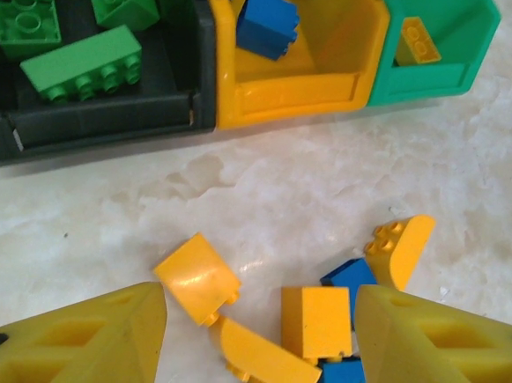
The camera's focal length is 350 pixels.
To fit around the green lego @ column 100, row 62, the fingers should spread 3.1 centimeters.
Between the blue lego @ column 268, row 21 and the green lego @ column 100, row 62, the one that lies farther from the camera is the blue lego.
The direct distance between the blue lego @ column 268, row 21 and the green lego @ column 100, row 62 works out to 12.1 centimeters.
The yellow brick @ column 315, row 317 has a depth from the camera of 20.0 centimeters.
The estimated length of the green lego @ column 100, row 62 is 6.3 centimeters.
